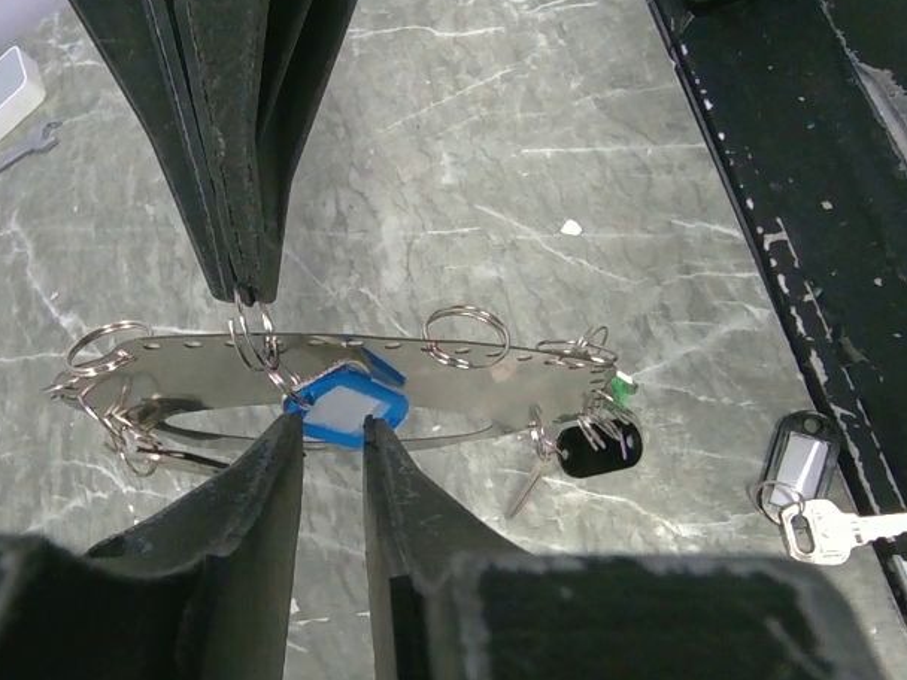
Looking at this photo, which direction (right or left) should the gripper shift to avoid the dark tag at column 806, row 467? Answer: left
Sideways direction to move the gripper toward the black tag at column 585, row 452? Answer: right
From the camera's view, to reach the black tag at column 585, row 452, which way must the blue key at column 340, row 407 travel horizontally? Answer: right
